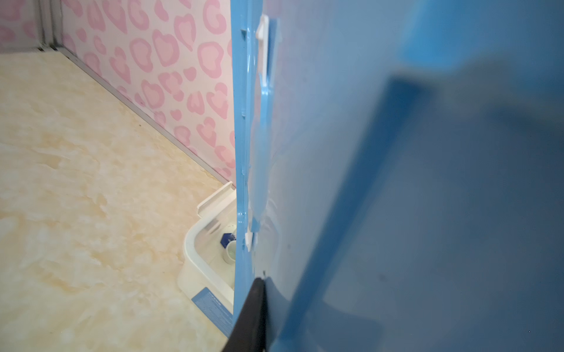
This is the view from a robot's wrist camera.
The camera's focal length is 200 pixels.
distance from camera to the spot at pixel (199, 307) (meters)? 0.364 m
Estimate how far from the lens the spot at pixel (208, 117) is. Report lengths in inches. 21.1 in
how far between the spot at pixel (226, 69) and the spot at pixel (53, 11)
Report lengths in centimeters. 47.2 cm
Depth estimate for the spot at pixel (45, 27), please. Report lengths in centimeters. 50.8 cm
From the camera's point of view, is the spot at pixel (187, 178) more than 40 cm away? yep
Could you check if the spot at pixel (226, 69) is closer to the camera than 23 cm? nope
